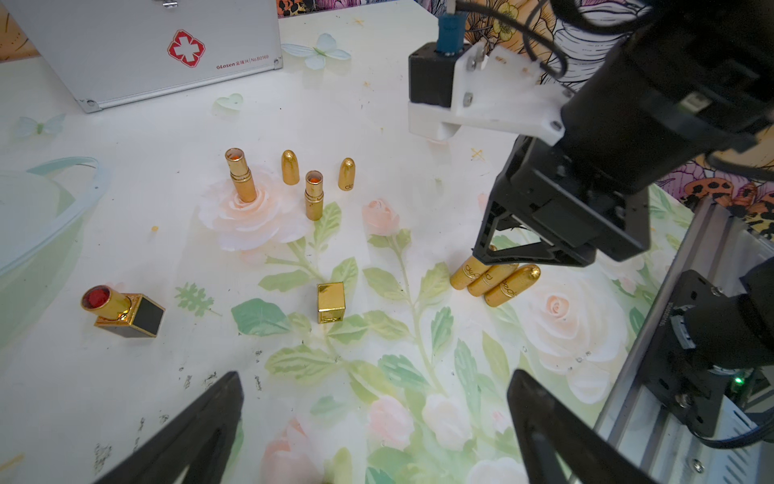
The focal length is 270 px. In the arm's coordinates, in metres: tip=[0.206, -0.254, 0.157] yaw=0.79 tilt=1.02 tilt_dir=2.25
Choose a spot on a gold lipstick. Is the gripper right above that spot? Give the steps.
Gold lipstick: at (235, 155)
Going straight down, the gripper lands at: (346, 399)
Offset right in the image ≈ -0.122 m
Offset up in the image ≈ 0.193 m
Image right, in the arm's axes = (cos(yaw), sin(yaw)) = (cos(0.79), sin(0.79)) = (0.704, 0.710)
Image up, in the arm's axes = (-sin(yaw), cos(yaw)) = (-0.710, 0.704)
Move = offset right × image right + offset up × image up = -0.122 × (0.704, 0.710) + 0.193 × (-0.710, 0.704) = (-0.223, 0.049) m
Target = tip + move = (0.206, -0.254) + (-0.223, 0.049) = (-0.017, -0.205) m
Distance to move = √((-0.223)² + 0.049²) = 0.228 m
Lined up (within 0.02 m)? 0.228 ≥ 0.02, so no
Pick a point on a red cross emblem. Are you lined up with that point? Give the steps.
Red cross emblem: at (186, 47)
Going straight down, the gripper lands at: (346, 399)
Offset right in the image ≈ -0.220 m
Offset up in the image ≈ 0.355 m
Image right, in the arm's axes = (cos(yaw), sin(yaw)) = (cos(0.79), sin(0.79)) = (0.704, 0.710)
Image up, in the arm's axes = (-sin(yaw), cos(yaw)) = (-0.710, 0.704)
Move = offset right × image right + offset up × image up = -0.220 × (0.704, 0.710) + 0.355 × (-0.710, 0.704) = (-0.407, 0.094) m
Target = tip + move = (0.206, -0.254) + (-0.407, 0.094) = (-0.201, -0.160) m
Distance to move = √((-0.407)² + 0.094²) = 0.418 m
Lined up (within 0.02 m)? 0.418 ≥ 0.02, so no
